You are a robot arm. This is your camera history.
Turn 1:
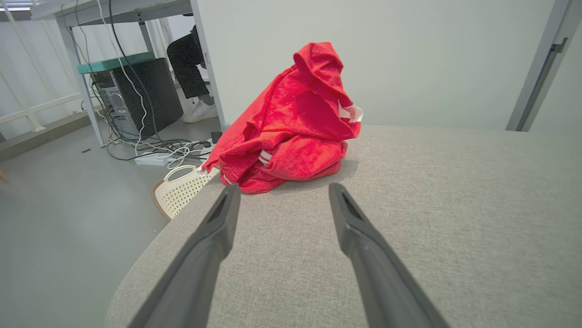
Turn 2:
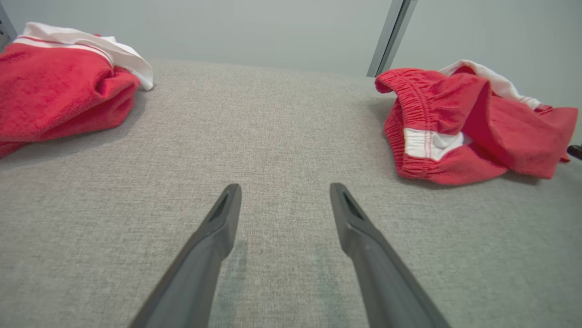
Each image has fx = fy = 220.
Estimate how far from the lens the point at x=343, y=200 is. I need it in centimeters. 9.0
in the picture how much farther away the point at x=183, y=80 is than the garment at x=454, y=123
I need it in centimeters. 11.8
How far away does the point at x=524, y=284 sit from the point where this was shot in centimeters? 13.3
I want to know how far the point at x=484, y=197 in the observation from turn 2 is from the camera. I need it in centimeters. 18.1
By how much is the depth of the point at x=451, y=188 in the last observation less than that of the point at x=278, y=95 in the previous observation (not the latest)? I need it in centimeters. 11.5
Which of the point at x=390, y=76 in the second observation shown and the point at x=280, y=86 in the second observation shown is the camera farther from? point at x=280, y=86 in the second observation shown
